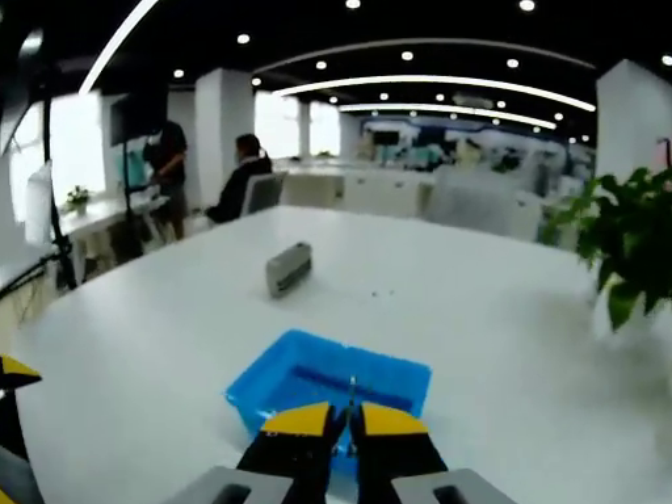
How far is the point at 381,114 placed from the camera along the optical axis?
5.079 metres

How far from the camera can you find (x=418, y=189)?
2421 mm

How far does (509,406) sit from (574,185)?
3035 millimetres

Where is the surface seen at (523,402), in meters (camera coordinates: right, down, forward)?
(0.223, 0.176, 0.239)

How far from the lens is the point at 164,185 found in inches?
80.58

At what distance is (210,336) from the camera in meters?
0.375

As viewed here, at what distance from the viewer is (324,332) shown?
0.393 m

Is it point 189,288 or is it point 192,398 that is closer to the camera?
point 192,398

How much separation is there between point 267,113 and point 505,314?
5.229 metres

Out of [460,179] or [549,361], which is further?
[460,179]

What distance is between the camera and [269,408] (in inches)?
10.18

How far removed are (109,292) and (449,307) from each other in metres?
0.730

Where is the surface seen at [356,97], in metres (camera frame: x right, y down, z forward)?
(0.402, -3.216, 5.132)

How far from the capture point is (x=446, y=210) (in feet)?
4.638

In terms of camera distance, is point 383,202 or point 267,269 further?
point 383,202

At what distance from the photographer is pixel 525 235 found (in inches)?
81.22

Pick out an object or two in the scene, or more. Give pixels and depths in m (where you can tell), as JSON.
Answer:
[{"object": "potted plant", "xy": [654, 248]}, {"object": "container", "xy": [313, 386], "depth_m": 0.292}, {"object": "tweezers", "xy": [349, 395]}]

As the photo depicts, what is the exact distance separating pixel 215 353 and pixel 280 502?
0.349 metres
